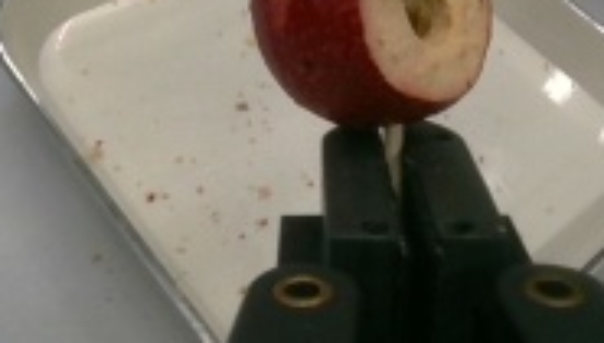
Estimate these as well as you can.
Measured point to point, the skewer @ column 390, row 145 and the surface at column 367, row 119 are 0.6 centimetres apart.
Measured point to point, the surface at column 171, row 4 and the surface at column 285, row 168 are 6.5 centimetres apart.
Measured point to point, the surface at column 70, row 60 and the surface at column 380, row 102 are 12.9 centimetres apart.
